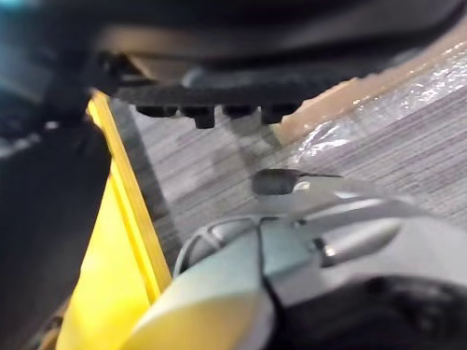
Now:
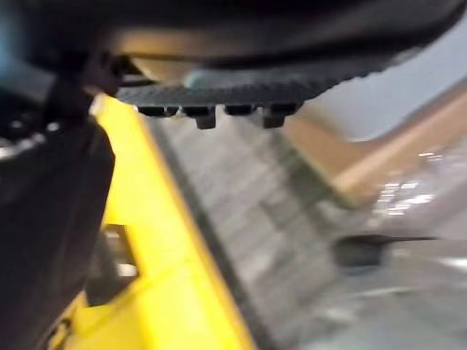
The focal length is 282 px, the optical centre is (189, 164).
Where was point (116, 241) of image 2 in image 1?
hidden
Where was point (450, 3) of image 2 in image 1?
on the gripper
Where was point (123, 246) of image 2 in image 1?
hidden
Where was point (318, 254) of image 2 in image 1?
[239, 181]
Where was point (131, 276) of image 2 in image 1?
hidden
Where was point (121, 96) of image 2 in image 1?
on the gripper
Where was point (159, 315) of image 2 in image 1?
hidden
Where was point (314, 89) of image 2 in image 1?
on the gripper
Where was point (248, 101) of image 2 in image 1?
on the gripper
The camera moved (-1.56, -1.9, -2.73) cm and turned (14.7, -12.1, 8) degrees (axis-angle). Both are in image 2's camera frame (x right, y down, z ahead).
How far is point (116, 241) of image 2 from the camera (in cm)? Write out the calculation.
In image 1: hidden, so can't triangulate
Depth by eye ≈ 55.5 cm
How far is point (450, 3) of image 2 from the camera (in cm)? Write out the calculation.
In image 1: it moves with the camera, so can't triangulate
Depth by eye ≈ 4.9 cm
